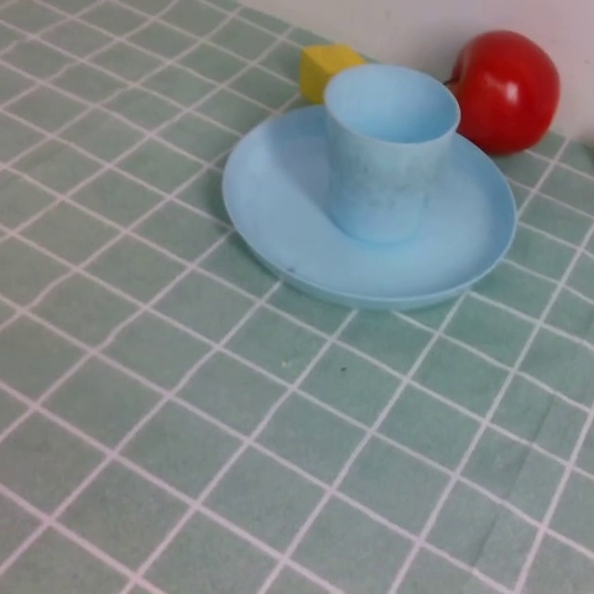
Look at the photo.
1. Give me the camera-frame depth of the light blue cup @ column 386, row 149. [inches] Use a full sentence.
The camera sees the light blue cup @ column 386, row 149 at a depth of 16 in.
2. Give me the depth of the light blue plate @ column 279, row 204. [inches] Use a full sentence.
The camera sees the light blue plate @ column 279, row 204 at a depth of 19 in.
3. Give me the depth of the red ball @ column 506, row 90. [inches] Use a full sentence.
The camera sees the red ball @ column 506, row 90 at a depth of 20 in.
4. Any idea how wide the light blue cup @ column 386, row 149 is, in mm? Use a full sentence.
The true width of the light blue cup @ column 386, row 149 is 69 mm.
